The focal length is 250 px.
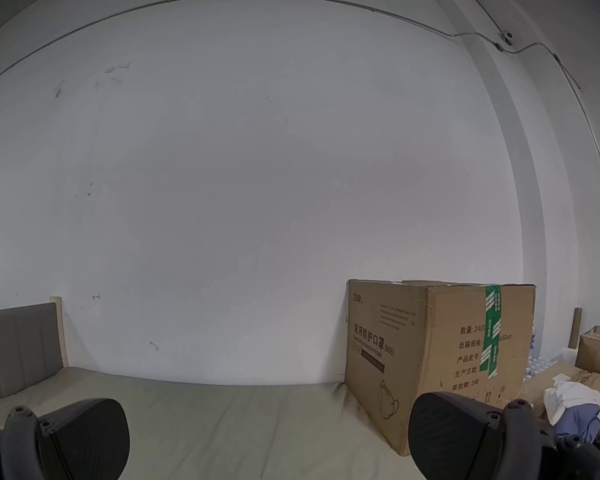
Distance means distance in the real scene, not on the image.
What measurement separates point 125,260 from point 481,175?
6.943 feet

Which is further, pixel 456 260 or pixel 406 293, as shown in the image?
pixel 456 260

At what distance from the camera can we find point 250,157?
1172 millimetres

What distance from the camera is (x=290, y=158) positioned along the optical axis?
119.9 cm

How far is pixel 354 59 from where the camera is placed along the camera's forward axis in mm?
1354

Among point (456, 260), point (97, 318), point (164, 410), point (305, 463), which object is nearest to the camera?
point (305, 463)

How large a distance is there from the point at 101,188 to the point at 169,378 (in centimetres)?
103.6

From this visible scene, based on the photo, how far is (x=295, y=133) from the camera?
122.2 cm

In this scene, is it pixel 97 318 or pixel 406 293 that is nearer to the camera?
pixel 406 293

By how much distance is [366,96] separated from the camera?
4.320ft

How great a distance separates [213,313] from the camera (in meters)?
1.049

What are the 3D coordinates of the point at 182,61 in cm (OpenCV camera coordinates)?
(-67.2, -112.6, 119.9)

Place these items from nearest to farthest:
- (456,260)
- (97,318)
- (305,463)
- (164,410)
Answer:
(305,463) → (164,410) → (97,318) → (456,260)

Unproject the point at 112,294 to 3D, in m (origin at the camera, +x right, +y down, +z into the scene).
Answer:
(-0.908, 0.243, 0.975)

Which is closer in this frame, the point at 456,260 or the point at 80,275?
the point at 80,275

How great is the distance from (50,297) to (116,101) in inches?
47.43

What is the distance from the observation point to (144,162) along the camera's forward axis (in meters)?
1.087

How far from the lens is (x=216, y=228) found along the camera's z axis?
1.103m

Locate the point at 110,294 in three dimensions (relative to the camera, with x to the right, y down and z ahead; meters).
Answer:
(-0.919, 0.239, 0.973)

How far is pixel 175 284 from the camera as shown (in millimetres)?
1038

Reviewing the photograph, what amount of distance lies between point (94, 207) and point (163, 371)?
3.011ft

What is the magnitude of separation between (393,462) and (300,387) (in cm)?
59.4

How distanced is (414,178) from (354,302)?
753 mm
